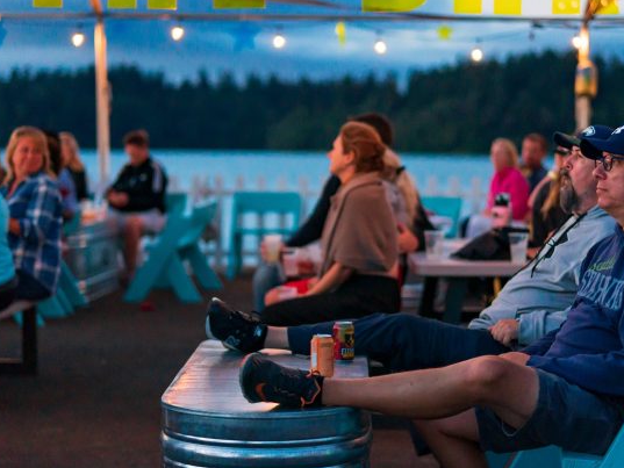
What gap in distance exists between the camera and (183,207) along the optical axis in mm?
11546

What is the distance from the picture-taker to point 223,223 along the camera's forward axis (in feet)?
43.0

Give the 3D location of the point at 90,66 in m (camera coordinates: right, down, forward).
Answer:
(-3.95, -2.99, 21.99)

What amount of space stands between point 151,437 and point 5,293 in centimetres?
134

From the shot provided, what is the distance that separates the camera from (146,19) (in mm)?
11838

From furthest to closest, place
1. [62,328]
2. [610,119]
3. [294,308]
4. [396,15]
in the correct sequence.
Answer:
[610,119]
[396,15]
[62,328]
[294,308]

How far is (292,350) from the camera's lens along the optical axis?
13.2 ft

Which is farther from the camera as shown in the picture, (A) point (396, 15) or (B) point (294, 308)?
(A) point (396, 15)

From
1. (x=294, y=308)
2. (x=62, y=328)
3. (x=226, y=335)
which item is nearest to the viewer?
(x=226, y=335)

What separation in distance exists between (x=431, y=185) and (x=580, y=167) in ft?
27.9

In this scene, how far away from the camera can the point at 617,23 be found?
1149cm

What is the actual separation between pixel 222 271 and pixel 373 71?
17.0 metres

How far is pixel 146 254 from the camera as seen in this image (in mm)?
11599

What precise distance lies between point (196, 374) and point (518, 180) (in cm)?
674

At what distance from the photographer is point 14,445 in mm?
5533

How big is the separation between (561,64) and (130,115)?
382 inches

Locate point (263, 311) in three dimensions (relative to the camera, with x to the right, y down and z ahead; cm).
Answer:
(-23, 37, 588)

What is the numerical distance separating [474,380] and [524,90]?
24773 millimetres

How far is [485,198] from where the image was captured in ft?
42.3

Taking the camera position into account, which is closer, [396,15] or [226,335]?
[226,335]

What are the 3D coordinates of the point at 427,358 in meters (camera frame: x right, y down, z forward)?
(0.38, 0.41, 4.09)

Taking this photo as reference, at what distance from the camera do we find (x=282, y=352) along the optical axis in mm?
3792

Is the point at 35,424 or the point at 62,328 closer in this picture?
the point at 35,424
